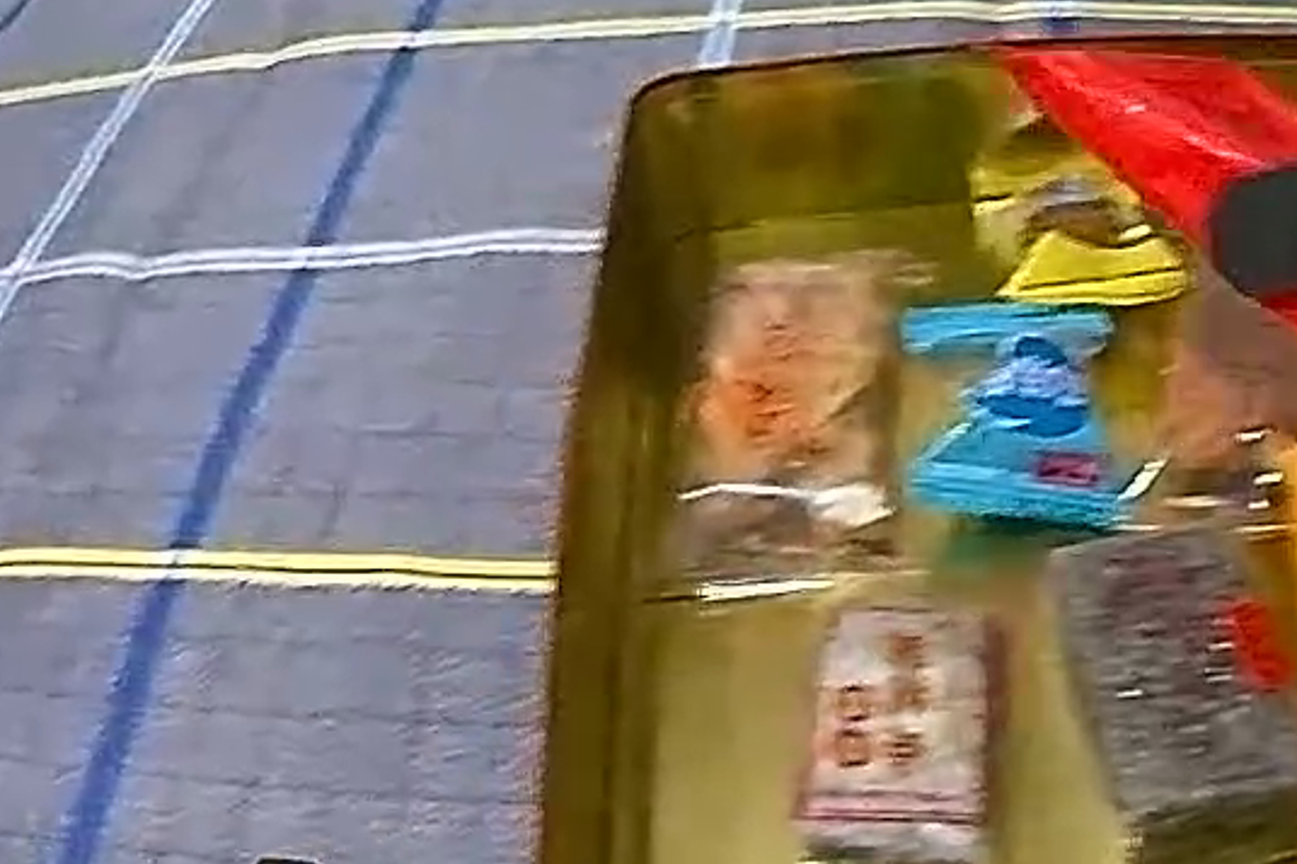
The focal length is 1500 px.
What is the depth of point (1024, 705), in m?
0.275
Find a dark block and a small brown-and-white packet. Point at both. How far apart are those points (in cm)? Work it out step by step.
Dark block: pixel (1191, 739), depth ≈ 23.6 cm
Small brown-and-white packet: pixel (906, 751), depth ≈ 24.2 cm
Gap across the image ≈ 4.6 cm
Depth gap = 24.2 - 23.6 = 0.6 cm
Distance = sqrt(gap across the image^2 + depth gap^2) = sqrt(4.6^2 + 0.6^2) = 4.6 cm
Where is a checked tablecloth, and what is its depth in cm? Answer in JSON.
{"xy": [102, 340], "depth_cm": 37.0}
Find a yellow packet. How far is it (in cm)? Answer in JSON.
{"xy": [1070, 243], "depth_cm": 32.7}
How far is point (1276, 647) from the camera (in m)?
0.247
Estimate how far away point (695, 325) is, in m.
0.347
